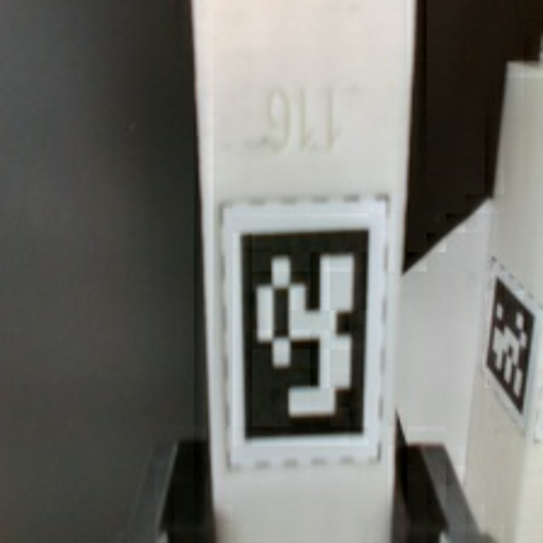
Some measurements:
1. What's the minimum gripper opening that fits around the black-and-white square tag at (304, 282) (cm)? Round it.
3 cm.
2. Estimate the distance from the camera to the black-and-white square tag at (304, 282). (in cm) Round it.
6 cm.
